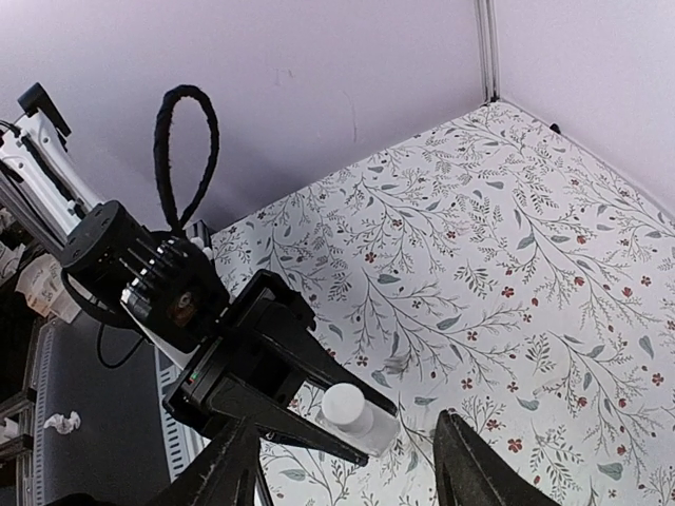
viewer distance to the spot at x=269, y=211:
679 millimeters
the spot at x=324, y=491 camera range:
343 millimeters
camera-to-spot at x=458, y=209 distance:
549 millimeters
